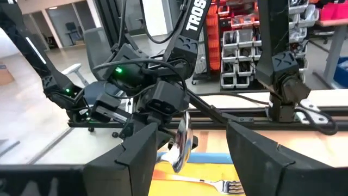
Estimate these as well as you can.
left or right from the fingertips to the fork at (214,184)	right
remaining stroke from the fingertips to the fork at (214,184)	139 mm
